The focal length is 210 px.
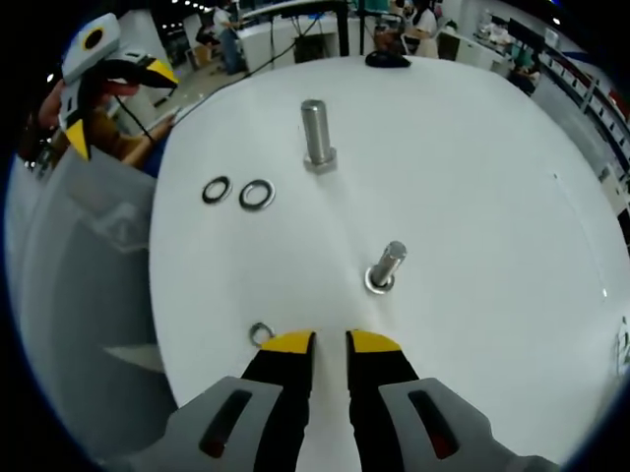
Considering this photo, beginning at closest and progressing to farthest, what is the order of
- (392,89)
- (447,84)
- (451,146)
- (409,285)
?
(409,285) → (451,146) → (392,89) → (447,84)

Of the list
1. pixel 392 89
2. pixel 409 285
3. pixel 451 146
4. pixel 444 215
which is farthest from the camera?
pixel 392 89

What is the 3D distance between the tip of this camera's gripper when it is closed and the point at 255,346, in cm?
5.2

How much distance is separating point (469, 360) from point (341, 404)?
0.097 m

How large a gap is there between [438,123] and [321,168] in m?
0.183

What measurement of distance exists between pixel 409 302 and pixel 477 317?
0.061 metres

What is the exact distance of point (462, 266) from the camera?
0.447 ft

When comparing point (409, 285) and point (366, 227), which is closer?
point (409, 285)

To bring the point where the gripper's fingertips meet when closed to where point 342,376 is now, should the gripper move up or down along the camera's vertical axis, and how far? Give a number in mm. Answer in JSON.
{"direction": "down", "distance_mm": 26}

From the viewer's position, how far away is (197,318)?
139 mm

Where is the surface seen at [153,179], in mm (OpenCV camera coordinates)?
(-247, -89, 222)

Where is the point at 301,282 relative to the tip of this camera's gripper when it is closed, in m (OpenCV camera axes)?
(-0.018, -0.032, 0.019)

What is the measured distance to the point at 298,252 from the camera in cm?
15.5

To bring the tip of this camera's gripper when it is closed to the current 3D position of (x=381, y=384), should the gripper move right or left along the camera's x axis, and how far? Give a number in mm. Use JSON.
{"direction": "right", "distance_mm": 18}

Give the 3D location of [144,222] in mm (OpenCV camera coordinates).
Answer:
(-238, -24, 203)

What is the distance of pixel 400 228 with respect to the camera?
155 millimetres

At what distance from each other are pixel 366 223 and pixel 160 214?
0.227 meters

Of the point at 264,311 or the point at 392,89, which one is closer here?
the point at 264,311

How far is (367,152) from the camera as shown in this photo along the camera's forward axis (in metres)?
0.194

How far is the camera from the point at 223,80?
2.435 metres

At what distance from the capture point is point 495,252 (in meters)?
0.137

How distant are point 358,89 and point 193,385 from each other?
16.37 inches

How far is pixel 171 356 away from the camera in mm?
125

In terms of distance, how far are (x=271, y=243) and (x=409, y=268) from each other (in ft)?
0.350

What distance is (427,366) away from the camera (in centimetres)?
11.0

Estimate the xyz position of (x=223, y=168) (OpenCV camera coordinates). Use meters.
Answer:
(-0.110, -0.080, 0.206)

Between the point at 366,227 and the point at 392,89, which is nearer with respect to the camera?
the point at 366,227
